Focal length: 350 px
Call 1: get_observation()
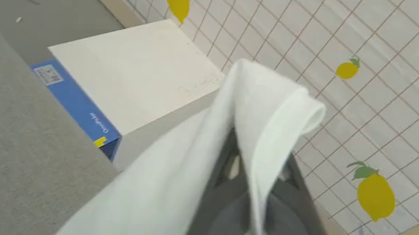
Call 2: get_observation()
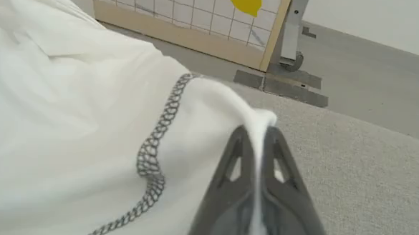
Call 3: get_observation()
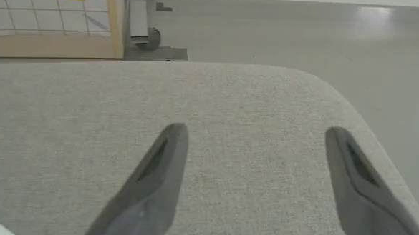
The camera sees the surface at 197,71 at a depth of 0.34 m.
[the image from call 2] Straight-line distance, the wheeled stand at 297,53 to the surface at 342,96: 0.18 m.
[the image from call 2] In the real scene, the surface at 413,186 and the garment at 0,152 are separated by 0.35 m, point to point.
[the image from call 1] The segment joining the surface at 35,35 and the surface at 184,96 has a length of 0.42 m.
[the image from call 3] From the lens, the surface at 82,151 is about 0.25 m away.
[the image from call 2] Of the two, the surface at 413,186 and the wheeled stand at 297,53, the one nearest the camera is the surface at 413,186.
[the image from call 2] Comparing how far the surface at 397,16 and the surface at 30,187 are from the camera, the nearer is the surface at 30,187.
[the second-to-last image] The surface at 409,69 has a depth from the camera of 1.05 m.
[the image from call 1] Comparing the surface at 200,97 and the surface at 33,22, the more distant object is the surface at 33,22.
